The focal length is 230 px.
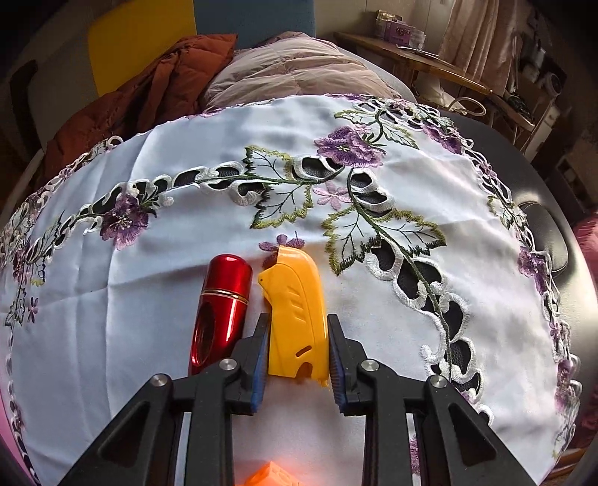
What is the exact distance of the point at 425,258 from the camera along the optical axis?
14.3cm

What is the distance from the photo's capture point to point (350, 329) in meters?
0.122

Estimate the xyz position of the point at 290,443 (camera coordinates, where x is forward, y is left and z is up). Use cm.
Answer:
(9.3, 0.4, -9.5)

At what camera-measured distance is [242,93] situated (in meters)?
0.303

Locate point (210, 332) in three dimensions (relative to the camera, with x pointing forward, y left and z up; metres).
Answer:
(0.099, 0.041, -0.033)

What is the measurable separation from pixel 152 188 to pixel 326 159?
0.510ft

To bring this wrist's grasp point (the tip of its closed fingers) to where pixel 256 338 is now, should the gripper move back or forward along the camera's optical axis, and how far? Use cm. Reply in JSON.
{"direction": "back", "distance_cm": 3.4}

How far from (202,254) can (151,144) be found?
0.169 metres

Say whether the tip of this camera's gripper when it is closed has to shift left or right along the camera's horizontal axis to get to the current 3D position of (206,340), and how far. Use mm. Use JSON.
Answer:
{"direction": "left", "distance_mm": 44}

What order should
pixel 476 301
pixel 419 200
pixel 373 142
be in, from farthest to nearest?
pixel 373 142, pixel 419 200, pixel 476 301

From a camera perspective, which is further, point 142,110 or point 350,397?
point 142,110

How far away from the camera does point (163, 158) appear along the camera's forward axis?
18.5 cm

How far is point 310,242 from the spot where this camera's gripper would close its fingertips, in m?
0.051

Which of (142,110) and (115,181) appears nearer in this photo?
(115,181)

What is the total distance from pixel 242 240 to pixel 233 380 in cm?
9.3

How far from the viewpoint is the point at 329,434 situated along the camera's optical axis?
0.095 metres

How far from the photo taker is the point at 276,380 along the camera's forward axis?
4.33 inches

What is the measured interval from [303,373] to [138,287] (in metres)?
0.119

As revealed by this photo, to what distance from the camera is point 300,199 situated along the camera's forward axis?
0.162m

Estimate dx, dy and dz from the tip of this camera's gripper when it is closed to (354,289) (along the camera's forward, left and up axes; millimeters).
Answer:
(4, -33, 20)

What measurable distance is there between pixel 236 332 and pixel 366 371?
6.2 centimetres

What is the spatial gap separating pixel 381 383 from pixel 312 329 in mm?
44

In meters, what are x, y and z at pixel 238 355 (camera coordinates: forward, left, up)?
(0.084, 0.023, -0.037)

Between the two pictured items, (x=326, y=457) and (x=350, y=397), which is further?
(x=326, y=457)

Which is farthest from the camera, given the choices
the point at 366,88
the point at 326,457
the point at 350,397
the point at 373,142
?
the point at 366,88

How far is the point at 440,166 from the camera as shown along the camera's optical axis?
0.621 feet

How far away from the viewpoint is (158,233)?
147 mm
